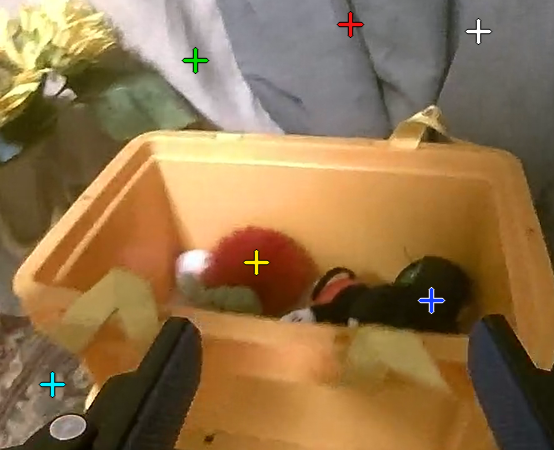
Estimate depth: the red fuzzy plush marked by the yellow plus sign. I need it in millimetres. 391 millimeters or so.
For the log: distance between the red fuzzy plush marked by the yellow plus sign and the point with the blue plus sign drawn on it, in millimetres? My estimate is 138 millimeters.
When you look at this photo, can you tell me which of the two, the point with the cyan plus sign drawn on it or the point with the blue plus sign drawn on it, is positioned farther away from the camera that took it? That's the point with the cyan plus sign drawn on it.
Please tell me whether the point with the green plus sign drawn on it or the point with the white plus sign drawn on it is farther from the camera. The point with the green plus sign drawn on it, it's more distant.
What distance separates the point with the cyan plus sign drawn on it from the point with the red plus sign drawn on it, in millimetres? 370 millimeters or so.
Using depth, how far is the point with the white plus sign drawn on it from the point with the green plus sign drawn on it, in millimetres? Estimated: 255 millimeters.
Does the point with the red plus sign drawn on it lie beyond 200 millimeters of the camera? Yes.
